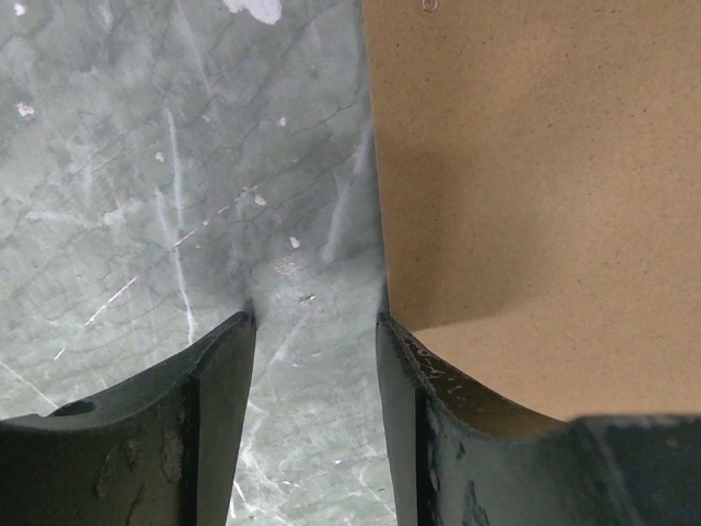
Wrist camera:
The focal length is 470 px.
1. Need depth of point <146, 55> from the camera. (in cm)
10.6
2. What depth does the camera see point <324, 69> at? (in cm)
10.9
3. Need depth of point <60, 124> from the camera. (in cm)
11.5
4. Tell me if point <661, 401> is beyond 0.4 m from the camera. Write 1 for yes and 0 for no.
0
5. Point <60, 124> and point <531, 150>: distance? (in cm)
11.8
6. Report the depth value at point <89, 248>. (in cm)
13.5
